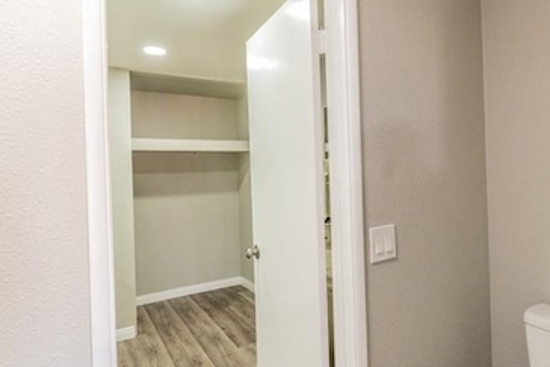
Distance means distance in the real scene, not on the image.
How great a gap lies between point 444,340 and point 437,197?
610 mm

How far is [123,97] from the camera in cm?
275

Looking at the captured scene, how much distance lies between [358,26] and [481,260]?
1.19 m

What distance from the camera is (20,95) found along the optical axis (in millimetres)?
717

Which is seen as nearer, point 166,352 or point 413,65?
point 413,65

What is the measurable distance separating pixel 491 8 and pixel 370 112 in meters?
0.91

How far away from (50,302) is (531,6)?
6.40ft

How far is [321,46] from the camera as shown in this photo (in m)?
1.20

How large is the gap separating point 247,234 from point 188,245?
2.23 feet

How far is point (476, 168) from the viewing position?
4.90 ft

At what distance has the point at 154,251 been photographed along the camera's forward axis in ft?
12.2

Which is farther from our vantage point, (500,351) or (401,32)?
(500,351)

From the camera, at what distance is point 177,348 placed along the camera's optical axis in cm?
269

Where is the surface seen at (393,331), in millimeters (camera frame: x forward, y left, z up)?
(1258, -456, -551)

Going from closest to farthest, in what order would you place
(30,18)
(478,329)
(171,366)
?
(30,18) < (478,329) < (171,366)

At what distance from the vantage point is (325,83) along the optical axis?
1.25m

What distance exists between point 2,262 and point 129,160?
7.10ft

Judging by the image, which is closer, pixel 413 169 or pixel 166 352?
pixel 413 169

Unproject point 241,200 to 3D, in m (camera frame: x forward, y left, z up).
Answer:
(4.16, 0.39, -0.18)

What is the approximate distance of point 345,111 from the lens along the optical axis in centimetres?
113

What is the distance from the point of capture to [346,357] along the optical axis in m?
1.19

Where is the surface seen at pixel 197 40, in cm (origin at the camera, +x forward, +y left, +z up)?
(226, 52, 99)

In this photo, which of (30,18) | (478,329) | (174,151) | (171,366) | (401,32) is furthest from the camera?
(174,151)
